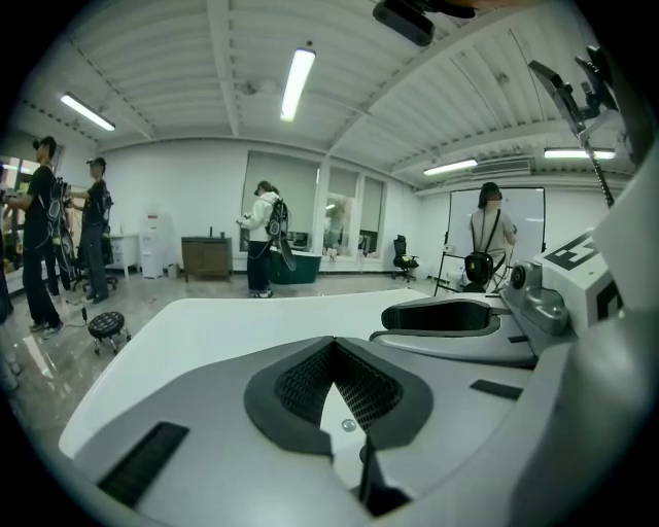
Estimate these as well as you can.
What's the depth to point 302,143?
2.68 m
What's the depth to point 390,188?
3.92 m
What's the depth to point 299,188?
3.20 m
